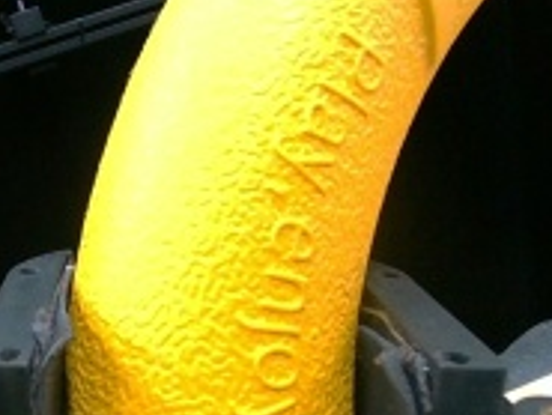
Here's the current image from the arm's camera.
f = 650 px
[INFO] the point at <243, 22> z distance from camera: 0.078 m
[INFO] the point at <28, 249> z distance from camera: 0.996 m
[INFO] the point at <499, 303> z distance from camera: 1.453 m
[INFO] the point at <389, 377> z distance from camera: 0.080 m
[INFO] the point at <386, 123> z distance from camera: 0.084 m
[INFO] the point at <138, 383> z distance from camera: 0.075 m
